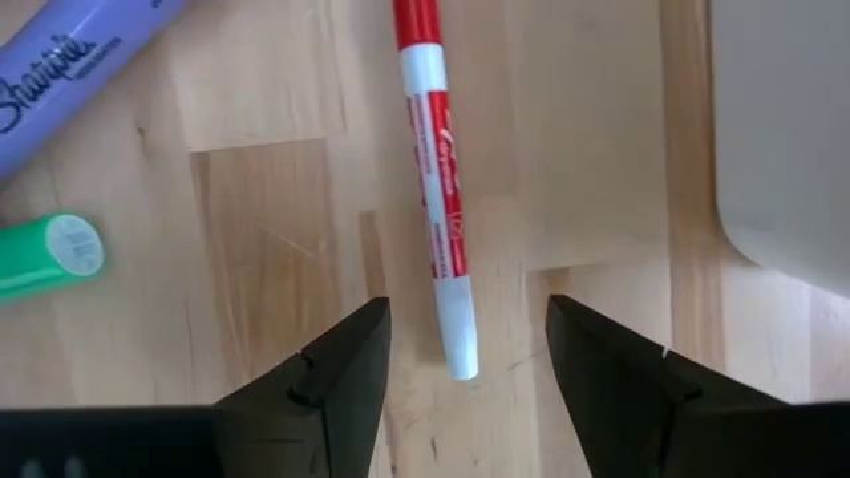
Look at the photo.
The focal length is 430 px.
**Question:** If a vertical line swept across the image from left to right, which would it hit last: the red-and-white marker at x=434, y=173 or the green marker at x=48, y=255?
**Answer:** The red-and-white marker

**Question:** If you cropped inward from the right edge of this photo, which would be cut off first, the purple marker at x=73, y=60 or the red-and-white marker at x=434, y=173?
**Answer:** The red-and-white marker

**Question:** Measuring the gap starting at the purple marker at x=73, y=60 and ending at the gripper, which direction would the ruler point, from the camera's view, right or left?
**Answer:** Right

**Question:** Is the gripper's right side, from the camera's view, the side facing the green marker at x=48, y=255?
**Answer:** No

